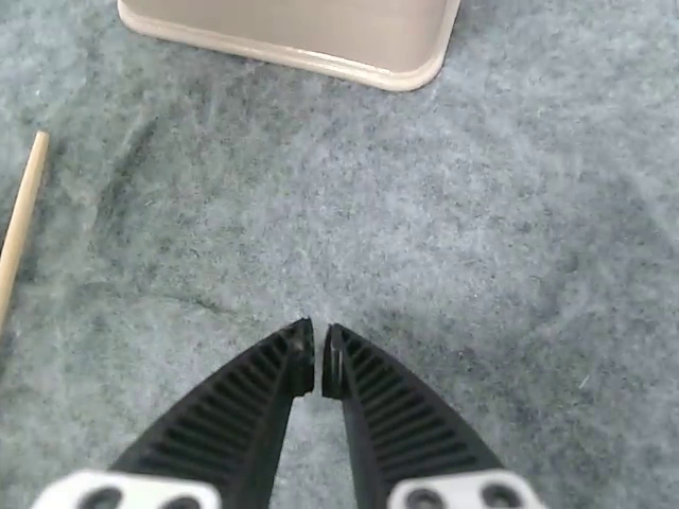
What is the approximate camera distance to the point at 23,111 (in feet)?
0.662

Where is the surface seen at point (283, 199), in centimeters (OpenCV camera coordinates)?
(-1.9, -1.9, 18.0)

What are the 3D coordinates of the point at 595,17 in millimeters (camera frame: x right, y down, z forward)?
(104, -92, 192)

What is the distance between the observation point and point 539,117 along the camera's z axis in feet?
0.596

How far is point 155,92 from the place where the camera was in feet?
0.655

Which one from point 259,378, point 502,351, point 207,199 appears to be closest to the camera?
point 259,378

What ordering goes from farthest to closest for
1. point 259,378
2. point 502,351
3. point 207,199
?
point 207,199
point 502,351
point 259,378

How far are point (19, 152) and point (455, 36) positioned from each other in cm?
18.2

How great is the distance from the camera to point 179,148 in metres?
0.190

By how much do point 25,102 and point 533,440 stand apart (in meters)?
0.231

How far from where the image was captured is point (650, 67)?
0.183 metres

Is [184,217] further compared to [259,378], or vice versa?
[184,217]

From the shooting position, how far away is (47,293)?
174 mm

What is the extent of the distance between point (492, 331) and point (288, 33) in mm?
136

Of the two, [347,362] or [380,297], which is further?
[380,297]

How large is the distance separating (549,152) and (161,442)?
159 millimetres

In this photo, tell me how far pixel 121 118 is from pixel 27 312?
83mm

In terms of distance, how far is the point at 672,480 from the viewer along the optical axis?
13.9cm

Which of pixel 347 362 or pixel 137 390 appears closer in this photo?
pixel 347 362

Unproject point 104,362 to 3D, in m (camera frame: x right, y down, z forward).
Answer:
(-0.078, 0.038, 0.164)

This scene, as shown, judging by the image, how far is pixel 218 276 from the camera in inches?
6.77

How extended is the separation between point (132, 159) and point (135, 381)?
0.281ft

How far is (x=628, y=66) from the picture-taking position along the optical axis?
184mm
